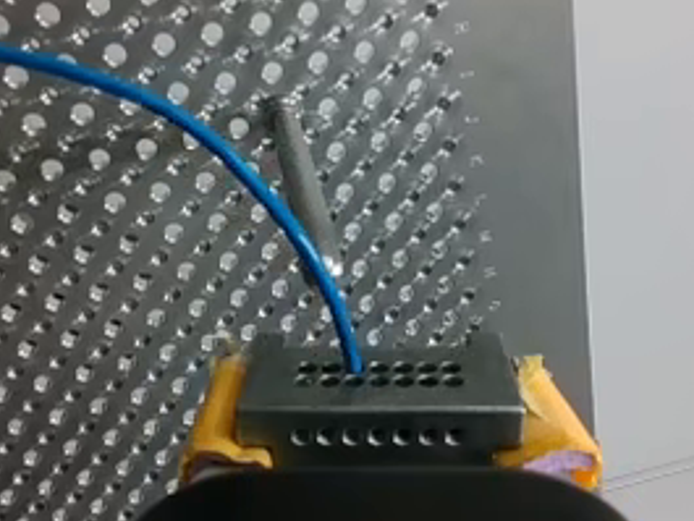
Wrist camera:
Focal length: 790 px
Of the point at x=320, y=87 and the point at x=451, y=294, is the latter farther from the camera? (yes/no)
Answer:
yes
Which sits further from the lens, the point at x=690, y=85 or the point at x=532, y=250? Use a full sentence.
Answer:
Seen from the camera, of the point at x=532, y=250 and the point at x=690, y=85 the further one is the point at x=690, y=85.
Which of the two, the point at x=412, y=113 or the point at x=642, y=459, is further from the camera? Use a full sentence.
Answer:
Comparing the point at x=412, y=113 with the point at x=642, y=459, the object at greater depth is the point at x=642, y=459.
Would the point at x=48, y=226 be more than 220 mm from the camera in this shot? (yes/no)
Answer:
yes
